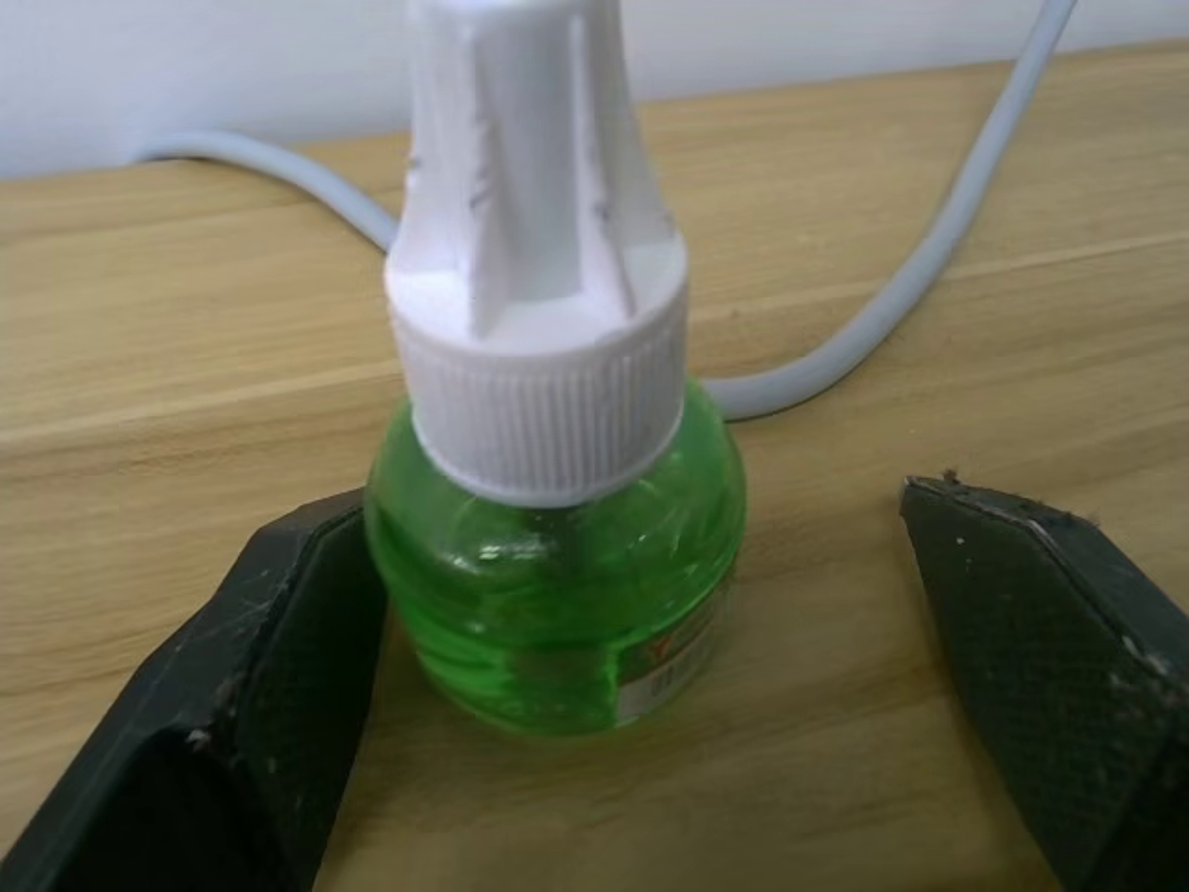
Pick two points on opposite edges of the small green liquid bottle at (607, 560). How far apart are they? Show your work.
Actual span ≈ 3.6 cm
Endpoints: (383, 579), (739, 549)
Span in the image = √((739 - 383)² + (579 - 549)²) = 357 px
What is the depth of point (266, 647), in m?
0.06
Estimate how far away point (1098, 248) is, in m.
0.15
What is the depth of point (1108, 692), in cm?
6.1
